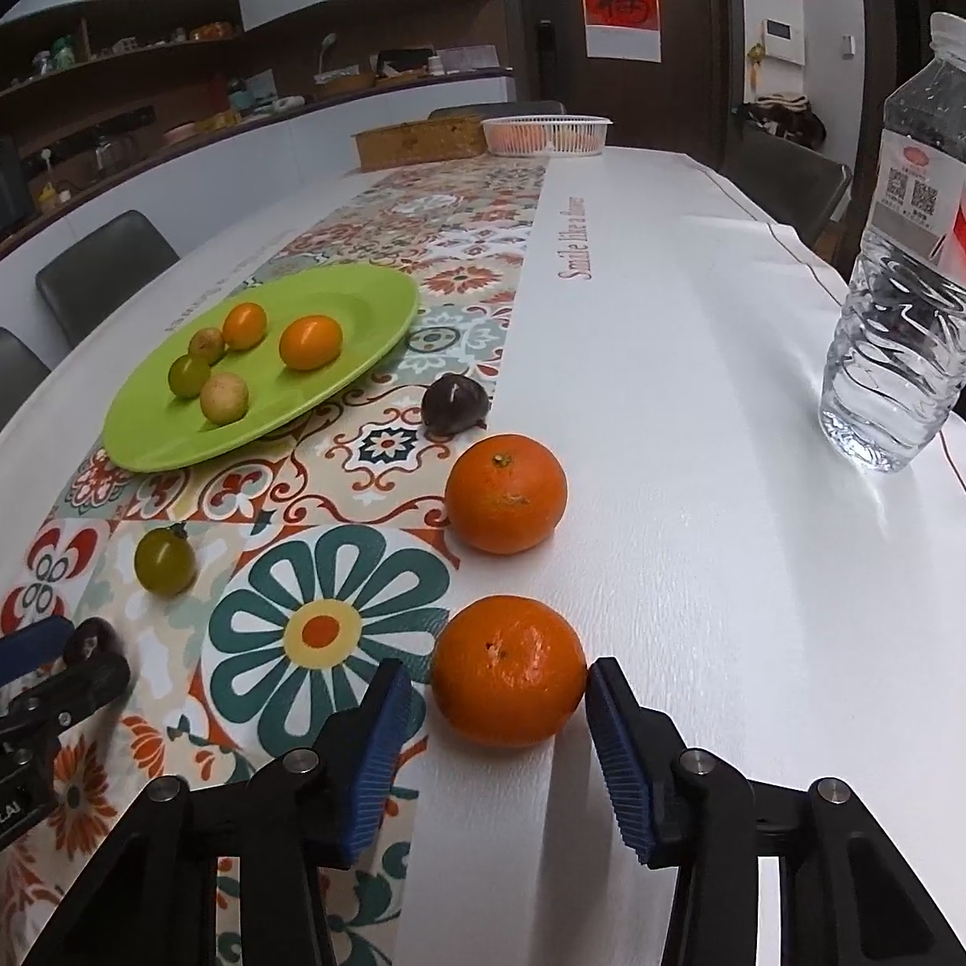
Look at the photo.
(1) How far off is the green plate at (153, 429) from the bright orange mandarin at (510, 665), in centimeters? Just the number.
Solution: 25.4
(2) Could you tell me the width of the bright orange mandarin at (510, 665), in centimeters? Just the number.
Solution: 3.7
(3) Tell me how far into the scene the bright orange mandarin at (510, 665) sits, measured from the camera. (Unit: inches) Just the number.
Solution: 4.2
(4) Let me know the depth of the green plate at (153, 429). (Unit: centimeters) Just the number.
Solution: 22.5
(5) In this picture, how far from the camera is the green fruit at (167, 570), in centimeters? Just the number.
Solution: 15.2
